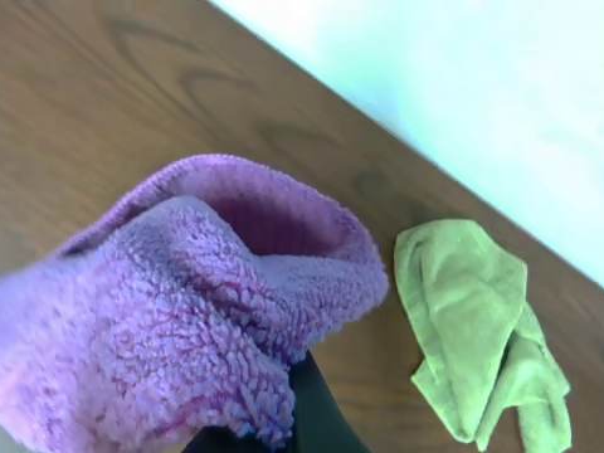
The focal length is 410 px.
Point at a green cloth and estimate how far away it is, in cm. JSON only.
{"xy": [487, 371], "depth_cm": 46.4}
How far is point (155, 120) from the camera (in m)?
0.44
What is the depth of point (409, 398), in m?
0.48
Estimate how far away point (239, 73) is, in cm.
49.4
